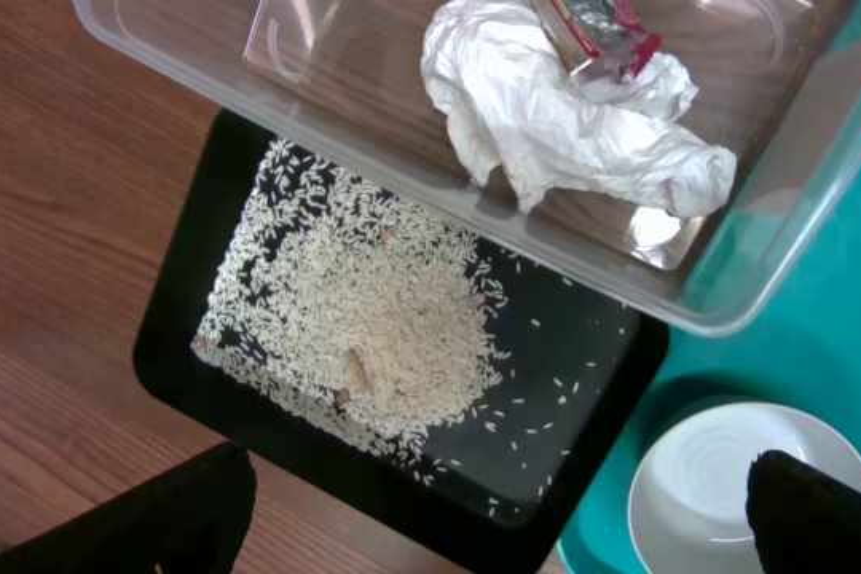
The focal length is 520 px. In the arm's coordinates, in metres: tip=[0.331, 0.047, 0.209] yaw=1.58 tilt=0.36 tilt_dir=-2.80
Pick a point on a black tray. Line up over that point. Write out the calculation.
Black tray: at (504, 542)
Where the gripper would land: (547, 302)
Gap right in the picture ≈ -0.024 m
Gap up in the picture ≈ -0.153 m
Picture right, in the arm's axes = (cos(yaw), sin(yaw)) = (cos(1.58), sin(1.58)) = (-0.009, 1.000)
Picture up, in the arm's axes = (-sin(yaw), cos(yaw)) = (-1.000, -0.009)
Move = gap right × picture right + gap up × picture up = -0.024 × (-0.009, 1.000) + (-0.153) × (-1.000, -0.009) = (0.153, -0.023) m
Target = tip + move = (0.331, 0.047) + (0.153, -0.023) = (0.484, 0.024) m
Length of the move = √(0.153² + (-0.023)²) = 0.155 m
Already lined up (within 0.02 m)? 0.155 ≥ 0.02, so no
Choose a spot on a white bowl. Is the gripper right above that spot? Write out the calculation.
White bowl: at (691, 534)
Where the gripper would land: (547, 302)
Gap right in the picture ≈ 0.089 m
Gap up in the picture ≈ -0.139 m
Picture right, in the arm's axes = (cos(yaw), sin(yaw)) = (cos(1.58), sin(1.58)) = (-0.009, 1.000)
Picture up, in the arm's axes = (-sin(yaw), cos(yaw)) = (-1.000, -0.009)
Move = gap right × picture right + gap up × picture up = 0.089 × (-0.009, 1.000) + (-0.139) × (-1.000, -0.009) = (0.138, 0.090) m
Target = tip + move = (0.331, 0.047) + (0.138, 0.090) = (0.469, 0.137) m
Length of the move = √(0.138² + 0.090²) = 0.165 m
Lined up (within 0.02 m)? 0.165 ≥ 0.02, so no
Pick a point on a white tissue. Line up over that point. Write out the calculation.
White tissue: at (589, 136)
Where the gripper would land: (547, 302)
Gap right in the picture ≈ 0.020 m
Gap up in the picture ≈ 0.087 m
Picture right, in the arm's axes = (cos(yaw), sin(yaw)) = (cos(1.58), sin(1.58)) = (-0.009, 1.000)
Picture up, in the arm's axes = (-sin(yaw), cos(yaw)) = (-1.000, -0.009)
Move = gap right × picture right + gap up × picture up = 0.020 × (-0.009, 1.000) + 0.087 × (-1.000, -0.009) = (-0.087, 0.019) m
Target = tip + move = (0.331, 0.047) + (-0.087, 0.019) = (0.244, 0.066) m
Length of the move = √((-0.087)² + 0.019²) = 0.089 m
Already lined up (within 0.02 m)? 0.089 ≥ 0.02, so no
